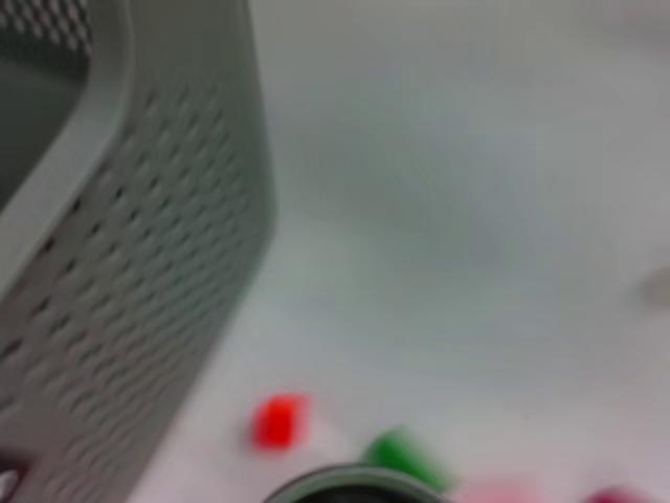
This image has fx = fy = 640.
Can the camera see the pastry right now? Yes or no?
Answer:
No.
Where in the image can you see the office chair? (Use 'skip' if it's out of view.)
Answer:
skip
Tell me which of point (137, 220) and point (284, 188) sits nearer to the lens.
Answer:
Point (137, 220).
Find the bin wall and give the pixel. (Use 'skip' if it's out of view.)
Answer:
(127, 263)
